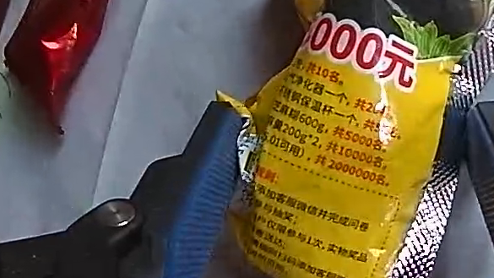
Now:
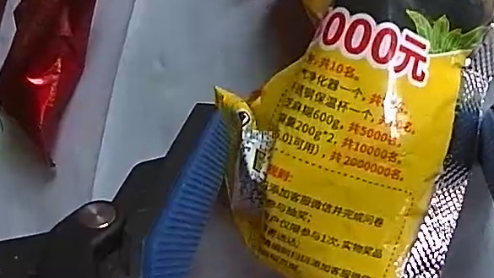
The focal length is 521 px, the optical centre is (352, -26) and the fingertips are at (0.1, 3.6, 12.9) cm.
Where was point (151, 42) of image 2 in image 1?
[173, 9]
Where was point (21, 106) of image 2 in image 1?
[33, 70]
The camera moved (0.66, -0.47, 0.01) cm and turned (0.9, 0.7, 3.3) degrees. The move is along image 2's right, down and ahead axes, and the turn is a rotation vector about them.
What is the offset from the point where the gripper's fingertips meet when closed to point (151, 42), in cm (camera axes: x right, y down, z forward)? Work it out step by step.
In image 1: (173, 9)
Lens distortion: too large to triangulate
Depth by eye ≈ 16.3 cm
Right of the camera ≈ -6.7 cm
Down from the camera ≈ 2.3 cm
Offset = (right, down, depth) − fingertips = (-6.7, 2.3, 16.3) − (0.1, 3.6, 12.9) = (-6.8, -1.3, 3.4) cm
Between the fingers? no
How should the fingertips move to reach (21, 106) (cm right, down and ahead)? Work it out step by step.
In image 1: (33, 70)
Lens distortion: too large to triangulate
Depth by eye ≈ 15.4 cm
Right of the camera ≈ -11.8 cm
Down from the camera ≈ 4.7 cm
Offset = (right, down, depth) − fingertips = (-11.8, 4.7, 15.4) − (0.1, 3.6, 12.9) = (-11.9, 1.1, 2.5) cm
Between the fingers? no
